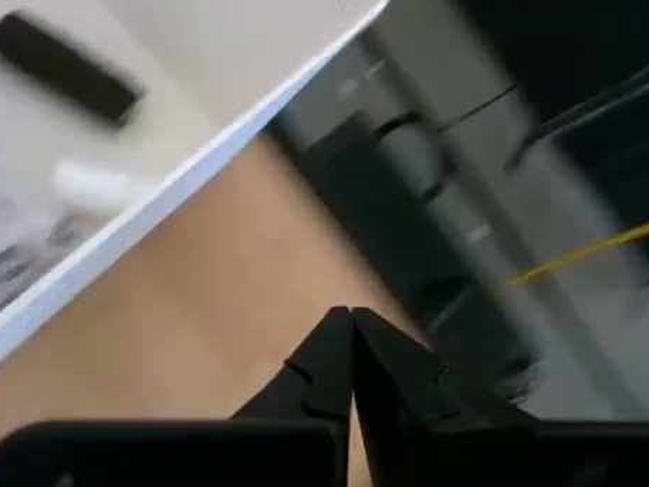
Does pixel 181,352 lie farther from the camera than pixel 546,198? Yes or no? no
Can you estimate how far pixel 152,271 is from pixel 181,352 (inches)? 2.7 in
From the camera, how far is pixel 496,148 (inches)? 74.1 in
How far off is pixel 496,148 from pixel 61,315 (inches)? 72.5 in
